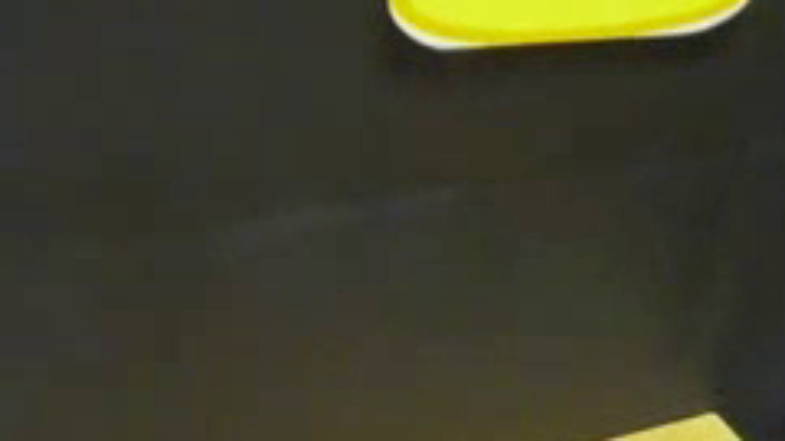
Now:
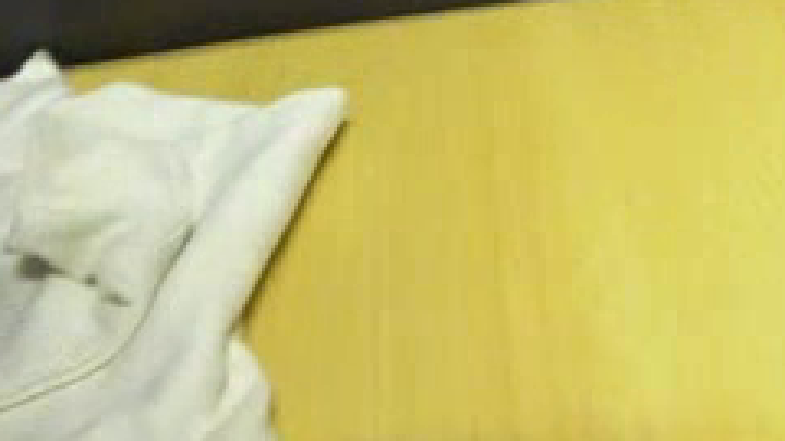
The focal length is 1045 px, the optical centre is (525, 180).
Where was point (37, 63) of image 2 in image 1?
out of view
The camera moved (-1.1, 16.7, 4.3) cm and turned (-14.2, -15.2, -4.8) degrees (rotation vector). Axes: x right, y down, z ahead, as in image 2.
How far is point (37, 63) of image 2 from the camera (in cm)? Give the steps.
Same point in image 1: out of view, so can't triangulate
Estimated depth ~ 53.2 cm
